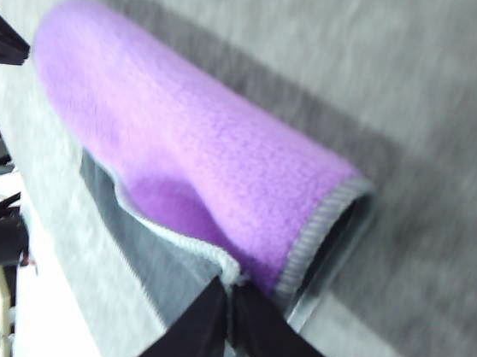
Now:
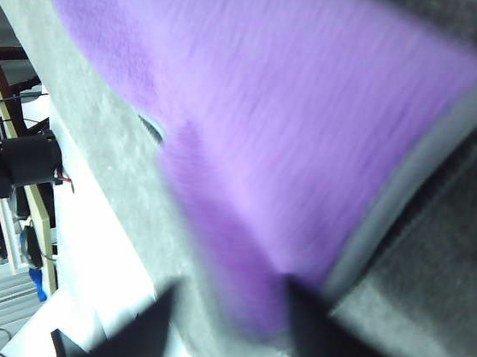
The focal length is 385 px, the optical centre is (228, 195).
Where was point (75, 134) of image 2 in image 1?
[44, 222]
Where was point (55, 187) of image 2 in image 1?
[20, 269]
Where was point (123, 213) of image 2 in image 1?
[83, 301]
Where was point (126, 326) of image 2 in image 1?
on the gripper
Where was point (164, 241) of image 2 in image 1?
[119, 331]
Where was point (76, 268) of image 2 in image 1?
[33, 353]
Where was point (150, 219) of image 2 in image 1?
[108, 309]
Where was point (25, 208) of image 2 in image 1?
out of view
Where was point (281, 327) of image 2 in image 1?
on the gripper
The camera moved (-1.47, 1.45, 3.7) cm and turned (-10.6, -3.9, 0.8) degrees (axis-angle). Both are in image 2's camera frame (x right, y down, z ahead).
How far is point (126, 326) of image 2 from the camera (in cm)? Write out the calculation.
Match in image 1: it moves with the camera, so can't triangulate
Depth ≈ 8.9 cm
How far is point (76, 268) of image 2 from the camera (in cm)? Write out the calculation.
Match in image 1: (33, 353)
Lens distortion: small
Without the rotation = (33, 353) rotated by (10.6, 3.9, -0.8) degrees = (76, 274)
Shift in y = 274 - 268 = 6 px, too small to triangulate
Depth ≈ 57.2 cm
